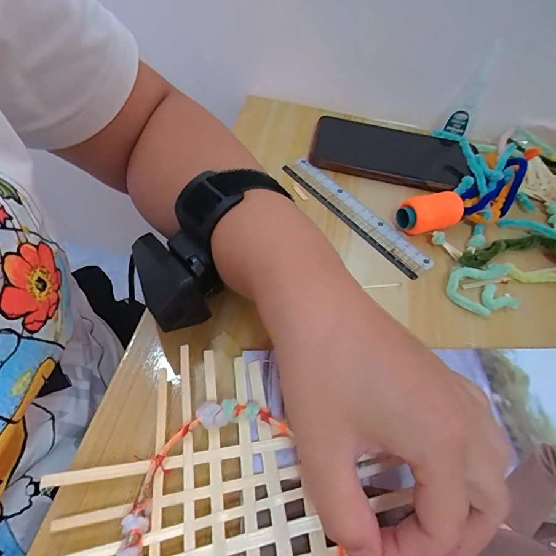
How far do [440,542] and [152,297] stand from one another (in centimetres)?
17.8

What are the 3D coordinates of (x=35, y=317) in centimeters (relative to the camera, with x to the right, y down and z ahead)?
(-11.5, 1.9, 17.4)

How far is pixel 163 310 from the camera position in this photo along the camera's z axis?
21.1 cm

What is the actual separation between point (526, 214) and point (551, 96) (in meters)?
0.129

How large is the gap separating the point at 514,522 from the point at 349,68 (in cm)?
44.1

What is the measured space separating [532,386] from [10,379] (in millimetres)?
290

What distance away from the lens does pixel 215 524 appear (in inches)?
6.91

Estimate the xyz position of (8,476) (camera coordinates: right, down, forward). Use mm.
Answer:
(-140, 103, 190)

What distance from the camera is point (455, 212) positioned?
1.000 ft

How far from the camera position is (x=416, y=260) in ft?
0.967

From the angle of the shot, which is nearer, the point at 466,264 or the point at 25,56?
the point at 25,56

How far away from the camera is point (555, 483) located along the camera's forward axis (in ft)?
0.661

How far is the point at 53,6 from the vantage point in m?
0.189

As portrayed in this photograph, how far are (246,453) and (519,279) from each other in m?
0.247

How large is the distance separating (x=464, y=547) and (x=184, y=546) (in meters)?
0.125

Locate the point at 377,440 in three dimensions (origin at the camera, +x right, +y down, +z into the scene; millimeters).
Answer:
(39, 63, 144)

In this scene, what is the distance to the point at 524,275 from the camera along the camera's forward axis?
292mm

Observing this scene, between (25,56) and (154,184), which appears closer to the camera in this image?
(25,56)

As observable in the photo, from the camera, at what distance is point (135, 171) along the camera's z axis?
0.253 meters

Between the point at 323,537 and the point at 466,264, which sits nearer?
the point at 323,537

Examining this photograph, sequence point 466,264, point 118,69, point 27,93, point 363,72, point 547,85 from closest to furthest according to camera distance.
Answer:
point 27,93 < point 118,69 < point 466,264 < point 547,85 < point 363,72

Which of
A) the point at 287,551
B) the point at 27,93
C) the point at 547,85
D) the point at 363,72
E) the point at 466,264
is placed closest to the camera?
the point at 287,551

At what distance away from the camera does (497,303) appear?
274 mm
